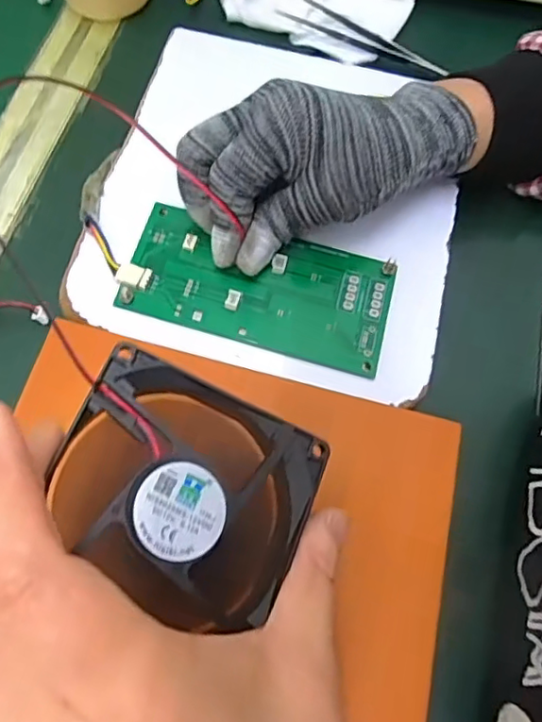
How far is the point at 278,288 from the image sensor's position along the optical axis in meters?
0.301

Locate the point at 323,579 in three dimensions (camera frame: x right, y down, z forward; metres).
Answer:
(0.014, 0.064, 0.189)

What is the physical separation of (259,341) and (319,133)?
0.337ft

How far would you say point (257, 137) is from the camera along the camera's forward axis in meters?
0.253

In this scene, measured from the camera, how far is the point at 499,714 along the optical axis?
0.236 meters

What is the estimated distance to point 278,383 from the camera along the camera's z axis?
11.09 inches

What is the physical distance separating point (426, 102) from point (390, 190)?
0.160ft

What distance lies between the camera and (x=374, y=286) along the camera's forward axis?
0.306 metres

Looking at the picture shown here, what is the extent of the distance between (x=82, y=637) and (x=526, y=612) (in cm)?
17.7

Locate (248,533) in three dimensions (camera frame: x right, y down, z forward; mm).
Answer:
(-9, 56, 207)

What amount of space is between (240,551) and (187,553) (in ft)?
0.098

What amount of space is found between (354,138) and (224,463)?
0.155 metres

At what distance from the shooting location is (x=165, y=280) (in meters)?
0.297

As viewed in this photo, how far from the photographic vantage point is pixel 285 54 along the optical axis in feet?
1.172

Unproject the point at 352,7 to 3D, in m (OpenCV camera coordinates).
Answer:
(0.053, -0.244, 0.379)

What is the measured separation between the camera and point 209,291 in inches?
11.70

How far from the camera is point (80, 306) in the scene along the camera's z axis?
0.963 ft
